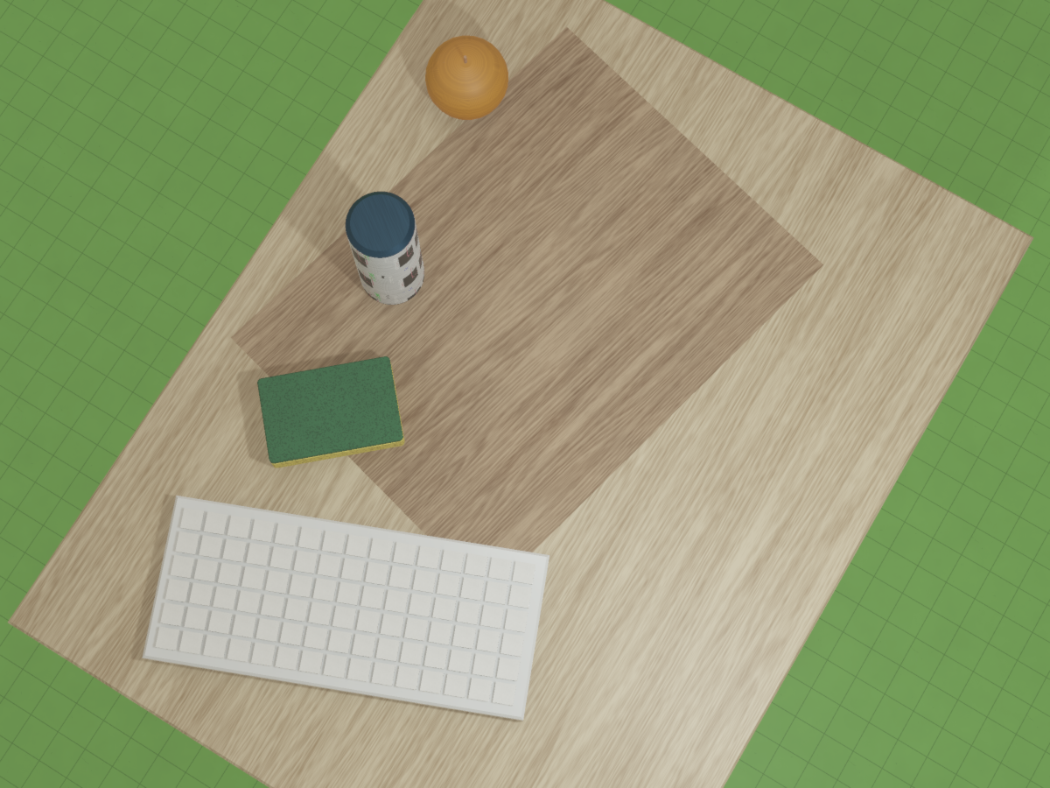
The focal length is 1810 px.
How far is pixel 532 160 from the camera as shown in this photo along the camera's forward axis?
1520 millimetres

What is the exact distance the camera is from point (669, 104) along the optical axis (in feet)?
5.03

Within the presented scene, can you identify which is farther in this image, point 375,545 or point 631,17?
point 631,17

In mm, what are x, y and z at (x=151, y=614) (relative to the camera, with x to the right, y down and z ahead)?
(-293, 173, 1420)

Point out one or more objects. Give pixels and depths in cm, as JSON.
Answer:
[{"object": "keyboard", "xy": [347, 608], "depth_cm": 141.6}]

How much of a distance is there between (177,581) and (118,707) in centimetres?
83.1

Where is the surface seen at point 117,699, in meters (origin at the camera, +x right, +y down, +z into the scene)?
(-0.493, 0.369, 2.192)

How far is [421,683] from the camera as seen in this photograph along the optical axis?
140.2 centimetres

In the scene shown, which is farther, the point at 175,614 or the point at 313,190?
the point at 313,190

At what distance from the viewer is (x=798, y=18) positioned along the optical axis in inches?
94.36

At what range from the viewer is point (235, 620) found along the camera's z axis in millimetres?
1414

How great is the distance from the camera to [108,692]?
2.19 metres

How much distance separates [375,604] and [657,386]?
28.8 cm

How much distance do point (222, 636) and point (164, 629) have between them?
0.148 feet

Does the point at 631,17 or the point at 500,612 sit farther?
the point at 631,17

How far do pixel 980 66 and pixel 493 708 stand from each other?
134.2 cm

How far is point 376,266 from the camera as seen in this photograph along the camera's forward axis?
138.6 cm

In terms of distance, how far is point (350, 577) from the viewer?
4.665 ft
